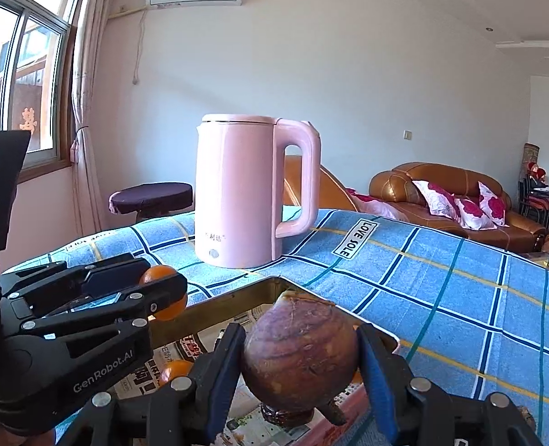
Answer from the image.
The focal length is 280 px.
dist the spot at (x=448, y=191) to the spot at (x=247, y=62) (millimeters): 2168
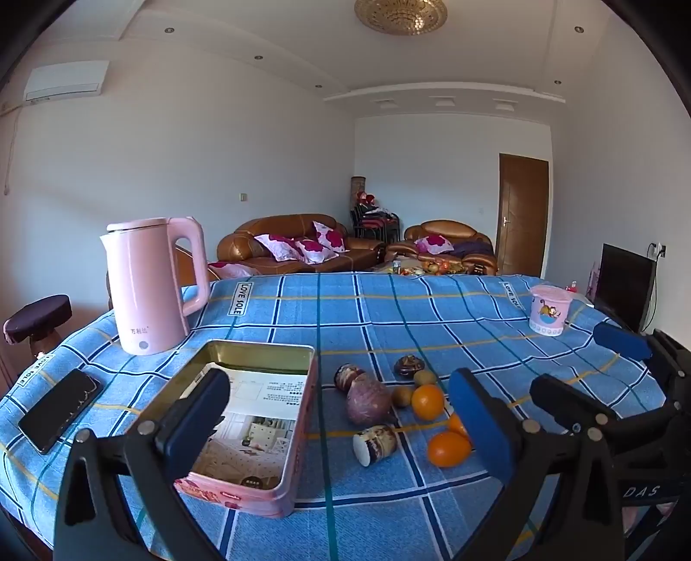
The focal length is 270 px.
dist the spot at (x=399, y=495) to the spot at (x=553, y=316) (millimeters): 456
